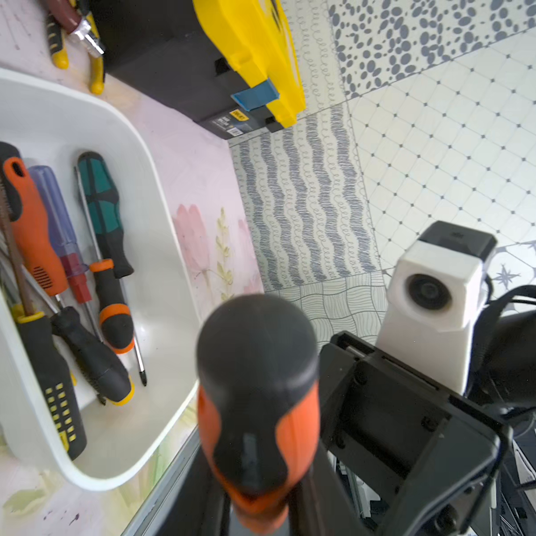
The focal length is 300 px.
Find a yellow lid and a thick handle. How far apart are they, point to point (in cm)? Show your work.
Yellow lid: at (247, 28), depth ≈ 31.7 cm
Thick handle: at (50, 367), depth ≈ 19.4 cm
Gap in the image plane ≈ 31.8 cm
Depth gap = 31.7 - 19.4 = 12.3 cm
Total distance = √(gap in the image plane² + depth gap²) = √(31.8² + 12.3²) = 34.1 cm
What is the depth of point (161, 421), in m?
0.244
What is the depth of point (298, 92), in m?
0.516
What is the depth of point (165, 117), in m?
0.446
